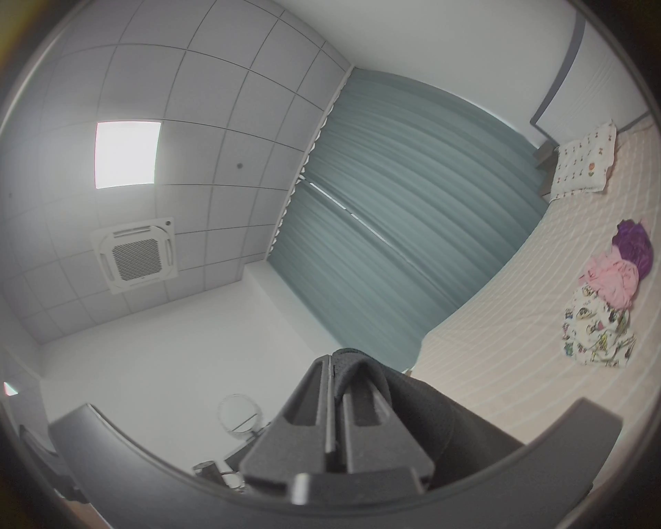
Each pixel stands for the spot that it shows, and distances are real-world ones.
> How far is it from the spot at (387,225) over to the spot at (278,160)? No need to be exact.
~1.5 meters.
> the spot at (285,190) further than 5.4 meters from cam
No.
> How far would I have to move to get from the spot at (243,237) to the spot at (395,210) in a straight line? No need to be exact.
~2.1 meters.
> Report the point-to-point distance between the spot at (343,234) and the spot at (285,190). No need to be exact.
~1.1 meters.
> Work out which of the spot at (387,225) and the spot at (276,296) is closer to the camera.
The spot at (387,225).
> When you look at this photo, can you tell me which of the two, the spot at (395,210) or the spot at (243,237), is positioned farther away from the camera that took it?
The spot at (243,237).
> Compute the depth of the spot at (278,160) in camera coordinates. No need to be exact.
~2.0 meters.
